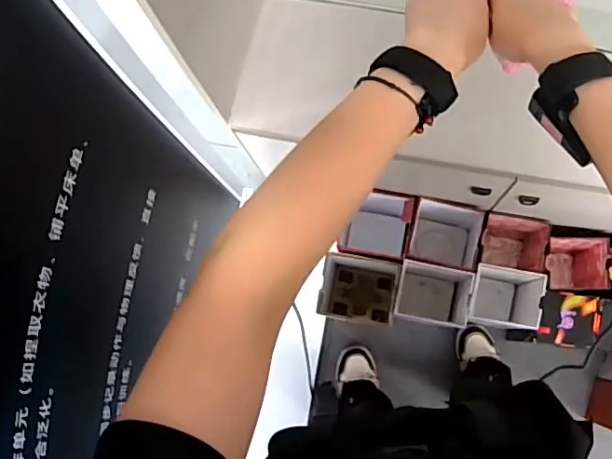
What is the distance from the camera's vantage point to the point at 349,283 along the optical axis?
1409 millimetres

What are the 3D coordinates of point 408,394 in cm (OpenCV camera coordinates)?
(24.1, 41.7, 138.2)

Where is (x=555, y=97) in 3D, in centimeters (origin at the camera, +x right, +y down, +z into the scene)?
(16.1, -8.4, 34.0)

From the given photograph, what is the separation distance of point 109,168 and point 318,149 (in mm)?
360

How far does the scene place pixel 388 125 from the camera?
353 mm

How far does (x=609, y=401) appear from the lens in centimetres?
125.6

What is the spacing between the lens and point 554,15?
37.3 cm

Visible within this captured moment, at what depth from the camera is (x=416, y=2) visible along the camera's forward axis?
0.424 metres

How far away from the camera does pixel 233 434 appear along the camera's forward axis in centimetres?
26.4

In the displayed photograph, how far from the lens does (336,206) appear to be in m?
0.333

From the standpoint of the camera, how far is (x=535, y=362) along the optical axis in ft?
4.147

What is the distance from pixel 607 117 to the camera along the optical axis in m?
0.322

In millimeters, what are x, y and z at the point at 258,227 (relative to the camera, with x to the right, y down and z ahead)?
(-26, -1, 308)
